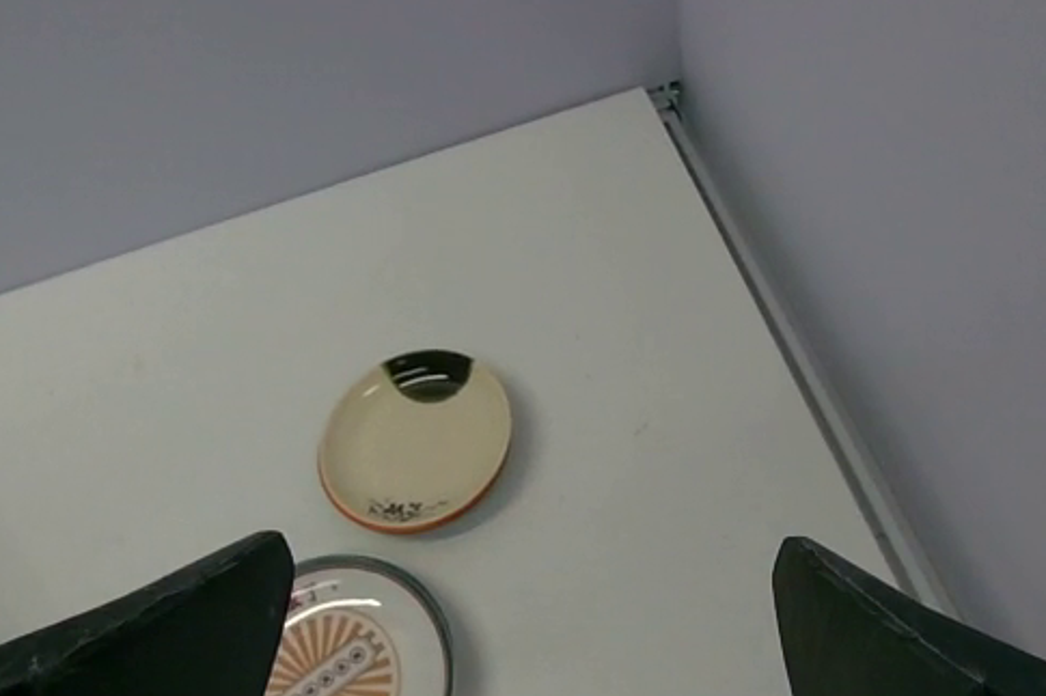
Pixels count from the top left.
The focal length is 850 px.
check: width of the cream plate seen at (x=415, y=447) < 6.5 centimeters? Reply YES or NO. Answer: NO.
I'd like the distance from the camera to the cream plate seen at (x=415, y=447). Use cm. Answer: 65.7
